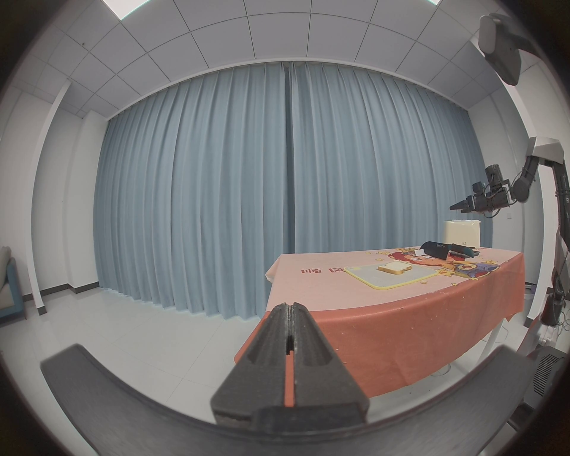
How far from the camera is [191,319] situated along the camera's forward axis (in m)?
1.191

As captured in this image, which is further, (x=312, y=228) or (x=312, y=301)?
(x=312, y=228)

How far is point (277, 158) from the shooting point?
123.3 centimetres

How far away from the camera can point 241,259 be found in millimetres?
1260

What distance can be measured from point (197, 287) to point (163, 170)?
3.937 feet

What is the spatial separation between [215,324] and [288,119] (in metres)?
1.976

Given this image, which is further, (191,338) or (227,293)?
(227,293)

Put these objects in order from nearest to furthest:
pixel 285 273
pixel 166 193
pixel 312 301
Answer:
pixel 312 301 < pixel 285 273 < pixel 166 193

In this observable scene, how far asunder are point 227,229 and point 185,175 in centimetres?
66.1

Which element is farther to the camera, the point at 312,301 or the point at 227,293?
the point at 227,293

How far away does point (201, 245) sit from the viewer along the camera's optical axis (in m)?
1.256

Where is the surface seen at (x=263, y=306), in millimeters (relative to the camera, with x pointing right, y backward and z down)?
(-189, -1280, 702)

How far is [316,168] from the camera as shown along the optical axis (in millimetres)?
1214

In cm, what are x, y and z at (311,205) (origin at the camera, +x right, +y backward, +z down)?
(21.9, -124.1, -18.4)

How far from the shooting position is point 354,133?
1.194 meters

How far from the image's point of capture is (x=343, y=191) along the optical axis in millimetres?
1231

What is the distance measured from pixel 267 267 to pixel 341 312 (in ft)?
3.505

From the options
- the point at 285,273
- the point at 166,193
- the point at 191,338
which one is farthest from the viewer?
the point at 166,193

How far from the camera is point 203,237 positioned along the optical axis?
1.275 metres

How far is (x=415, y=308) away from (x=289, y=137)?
4.639 feet

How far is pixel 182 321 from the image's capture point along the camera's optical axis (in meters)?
1.135

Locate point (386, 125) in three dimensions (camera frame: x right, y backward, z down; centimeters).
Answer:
(100.2, -117.3, -101.6)

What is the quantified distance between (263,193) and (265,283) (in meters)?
0.757
